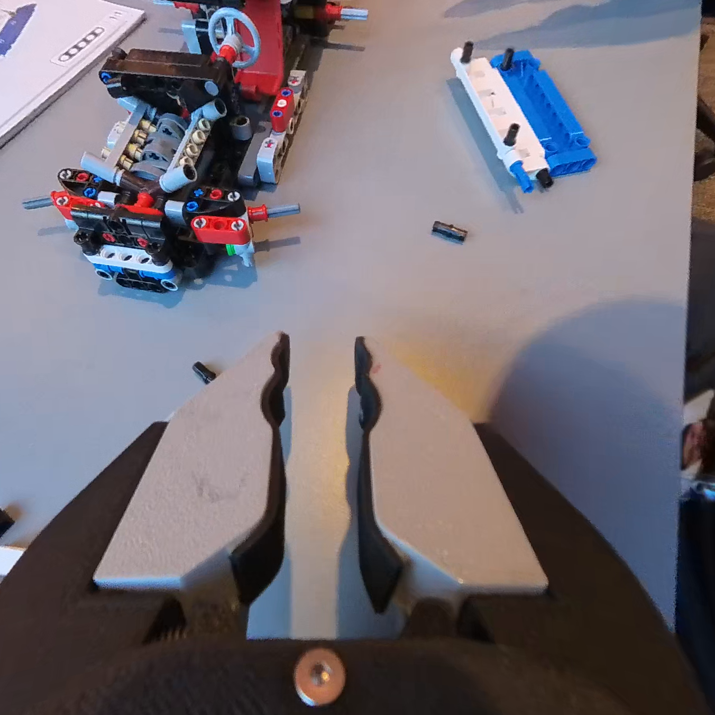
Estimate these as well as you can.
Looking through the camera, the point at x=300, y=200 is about 22.0 cm away.
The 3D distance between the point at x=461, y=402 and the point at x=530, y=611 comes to 11.6 cm.
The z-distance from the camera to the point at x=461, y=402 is 17.4 cm.
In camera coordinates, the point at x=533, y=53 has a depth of 27.3 cm.
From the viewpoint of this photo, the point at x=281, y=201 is 21.9 cm away.
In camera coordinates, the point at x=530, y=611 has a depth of 6.1 cm.
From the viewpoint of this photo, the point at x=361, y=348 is 12.4 cm away.
